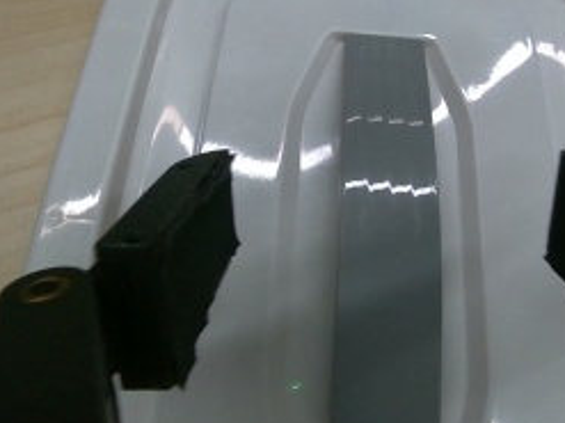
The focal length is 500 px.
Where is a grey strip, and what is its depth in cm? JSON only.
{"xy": [387, 277], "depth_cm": 12.0}
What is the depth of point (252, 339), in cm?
12.8
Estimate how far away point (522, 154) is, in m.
0.152
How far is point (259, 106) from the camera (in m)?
0.149
